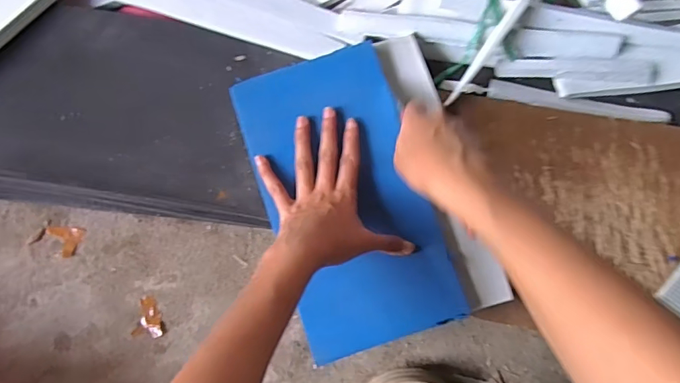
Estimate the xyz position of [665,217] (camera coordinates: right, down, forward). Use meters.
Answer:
(0.319, 0.026, 0.461)

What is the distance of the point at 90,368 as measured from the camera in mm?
516

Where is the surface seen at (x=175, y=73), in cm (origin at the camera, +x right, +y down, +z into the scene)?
(-18.0, -12.9, 51.7)

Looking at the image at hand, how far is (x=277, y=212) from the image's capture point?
17.63 inches

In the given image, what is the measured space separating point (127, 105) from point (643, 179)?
54.4cm

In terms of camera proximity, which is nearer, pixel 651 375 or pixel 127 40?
pixel 651 375

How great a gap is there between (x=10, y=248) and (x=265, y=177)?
13.08 inches

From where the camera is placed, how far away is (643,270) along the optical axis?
455 millimetres

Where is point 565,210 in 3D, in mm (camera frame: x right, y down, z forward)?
(226, 19, 472)

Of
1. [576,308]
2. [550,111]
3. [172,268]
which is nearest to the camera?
[576,308]

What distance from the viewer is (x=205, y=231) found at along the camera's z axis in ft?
1.786

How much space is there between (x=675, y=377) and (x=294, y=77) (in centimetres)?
39.4

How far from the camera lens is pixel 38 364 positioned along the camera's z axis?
52.1cm

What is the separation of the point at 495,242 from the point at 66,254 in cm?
48.4

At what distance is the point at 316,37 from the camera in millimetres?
515

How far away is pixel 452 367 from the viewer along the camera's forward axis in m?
0.510

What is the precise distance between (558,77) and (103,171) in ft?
1.622

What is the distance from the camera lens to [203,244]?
0.541 meters

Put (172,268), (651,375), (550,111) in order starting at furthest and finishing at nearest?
(172,268) > (550,111) > (651,375)

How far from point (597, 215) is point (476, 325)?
0.559ft

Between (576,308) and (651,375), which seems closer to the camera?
(651,375)

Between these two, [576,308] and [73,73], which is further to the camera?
[73,73]

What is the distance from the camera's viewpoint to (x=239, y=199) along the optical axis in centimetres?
49.4
